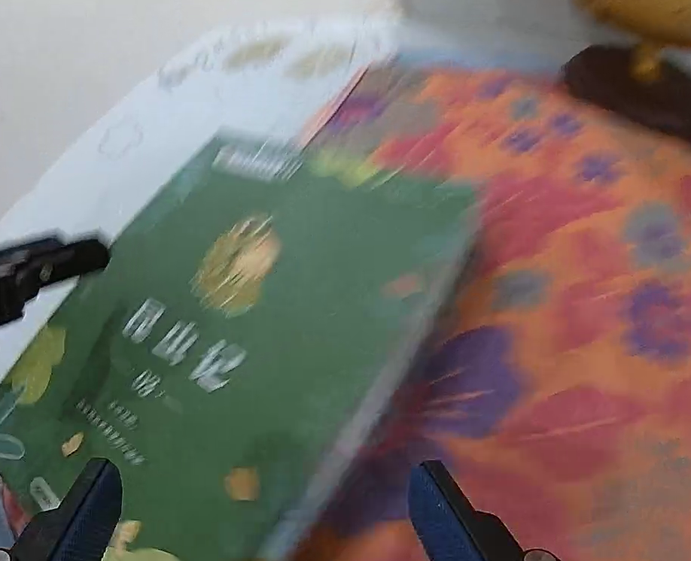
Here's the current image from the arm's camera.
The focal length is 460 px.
Which is nearest the camera out of the spot at (47, 38) and the spot at (504, 486)? Answer: The spot at (504, 486)
I'd like the distance from the camera to the floral orange cloth at (629, 338). Roughly is fine. Answer: 17cm
Identify the one closer to the camera: the spot at (578, 449) or the spot at (130, 78). Answer: The spot at (578, 449)
Compared with the spot at (10, 182), is the spot at (619, 298) closer to the camera? Answer: Yes
Estimate the distance from the camera to the spot at (140, 5). Roughly is fine. Answer: 123cm
